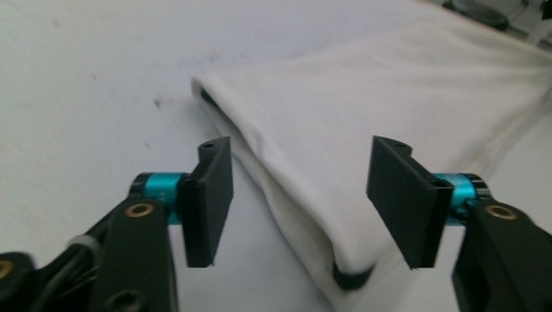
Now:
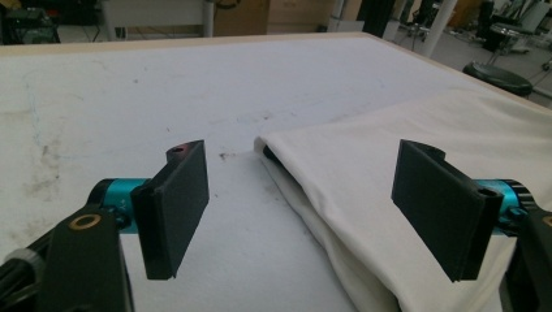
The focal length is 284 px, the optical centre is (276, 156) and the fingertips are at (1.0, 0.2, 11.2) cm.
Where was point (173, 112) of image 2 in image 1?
[102, 58]
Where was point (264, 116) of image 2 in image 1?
[209, 57]
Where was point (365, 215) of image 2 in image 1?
[309, 155]
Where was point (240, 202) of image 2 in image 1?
[174, 150]
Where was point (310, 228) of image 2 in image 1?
[248, 171]
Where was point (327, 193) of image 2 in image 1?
[268, 135]
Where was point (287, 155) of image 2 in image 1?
[225, 97]
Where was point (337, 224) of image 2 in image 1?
[276, 166]
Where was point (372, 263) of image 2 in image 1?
[310, 204]
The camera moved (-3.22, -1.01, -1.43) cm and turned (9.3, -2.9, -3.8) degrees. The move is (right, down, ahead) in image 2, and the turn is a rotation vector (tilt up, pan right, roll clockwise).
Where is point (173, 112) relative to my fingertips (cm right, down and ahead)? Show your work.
In image 1: (102, 58)
Lens distortion: small
Without the rotation = (102, 58) rotated by (-9.3, 2.9, 3.8) degrees = (133, 99)
Disparity in x = 133 - 173 = -40 px
Pixels from centre = 133 - 276 = -143 px
Depth = (focal length × move right - pixels from centre × move ahead) / disparity = (284 × (-3.22) - (-143) × (-1.43)) / (-40) = (-914.48 - 204.49) / (-40) = -1118.97 / (-40) = 28.0 cm
Right of the camera = (x - centre x) × depth / focal length = (173 - 276) × 28.0 / 284 = -10.2 cm
Down from the camera = (y - centre y) × depth / focal length = (112 - 156) × 28.0 / 284 = -4.3 cm
From the fingertips = (right, down, depth) - fingertips = (-10.2, -4.3, 28.0) - (1.0, 0.2, 11.2) = (-11.2, -4.5, 16.8) cm
Is that point where the fingertips would close? no
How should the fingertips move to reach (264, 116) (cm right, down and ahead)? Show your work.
In image 1: (209, 57)
Lens distortion: small
Without the rotation = (209, 57) rotated by (-9.3, 2.9, 3.8) degrees = (231, 104)
Disparity in x = 231 - 264 = -33 px
Pixels from centre = 231 - 276 = -45 px
Depth = (focal length × move right - pixels from centre × move ahead) / disparity = (284 × (-3.22) - (-45) × (-1.43)) / (-33) = (-914.48 - 64.35) / (-33) = -978.83 / (-33) = 29.7 cm
Right of the camera = (x - centre x) × depth / focal length = (264 - 276) × 29.7 / 284 = -1.3 cm
Down from the camera = (y - centre y) × depth / focal length = (116 - 156) × 29.7 / 284 = -4.2 cm
From the fingertips = (right, down, depth) - fingertips = (-1.3, -4.2, 29.7) - (1.0, 0.2, 11.2) = (-2.3, -4.4, 18.5) cm
Is that point where the fingertips would close? no
